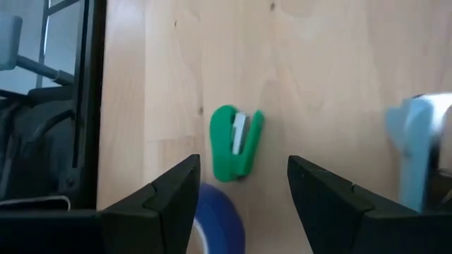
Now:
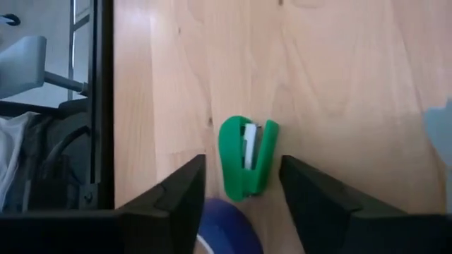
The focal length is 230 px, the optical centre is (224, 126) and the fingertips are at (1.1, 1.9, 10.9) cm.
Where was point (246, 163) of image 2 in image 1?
[235, 148]
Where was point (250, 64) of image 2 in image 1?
[241, 61]
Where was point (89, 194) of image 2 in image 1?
[70, 178]
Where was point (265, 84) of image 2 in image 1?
[254, 79]
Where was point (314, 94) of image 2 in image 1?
[298, 90]
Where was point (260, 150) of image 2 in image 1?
[248, 137]
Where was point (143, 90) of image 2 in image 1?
[134, 79]
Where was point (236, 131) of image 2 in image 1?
[226, 120]
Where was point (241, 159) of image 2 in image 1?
[229, 145]
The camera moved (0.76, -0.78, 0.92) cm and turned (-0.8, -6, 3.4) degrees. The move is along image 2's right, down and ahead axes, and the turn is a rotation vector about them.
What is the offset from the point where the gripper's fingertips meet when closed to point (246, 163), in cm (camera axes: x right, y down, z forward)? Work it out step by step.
Same point in image 1: (235, 148)
Lens distortion: small
With the camera's turn undone = (235, 148) rotated by (0.8, 6, -3.4) degrees = (261, 144)
Parallax in y = 144 - 163 = -19 px
Pixels from centre = 144 - 126 = 18 px
Depth = (focal length · move down - pixels from centre · move ahead) / parallax = (230 · (-0.78) - 18 · 0.92) / (-19) = (-179.4 - 16.56) / (-19) = -195.96 / (-19) = 10.3 cm
Right of the camera = (x - centre x) · depth / focal length = (246 - 224) · 10.3 / 230 = 1.0 cm
Down from the camera = (y - centre y) · depth / focal length = (163 - 126) · 10.3 / 230 = 1.7 cm
Offset = (right, down, depth) - fingertips = (1.0, 1.7, 10.3) - (1.1, 1.9, 10.9) = (-0.1, -0.2, -0.6) cm
Between the fingers? yes
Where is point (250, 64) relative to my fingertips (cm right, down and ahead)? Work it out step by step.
Same point in image 1: (241, 61)
Lens distortion: small, but the point shifts too little to triangulate reliably
Depth by eye ≈ 11.8 cm
Right of the camera = (x - centre x) · depth / focal length = (250 - 224) · 11.8 / 230 = 1.3 cm
Down from the camera = (y - centre y) · depth / focal length = (64 - 126) · 11.8 / 230 = -3.2 cm
Offset = (right, down, depth) - fingertips = (1.3, -3.2, 11.8) - (1.1, 1.9, 10.9) = (0.2, -5.1, 0.9) cm
Between the fingers? no
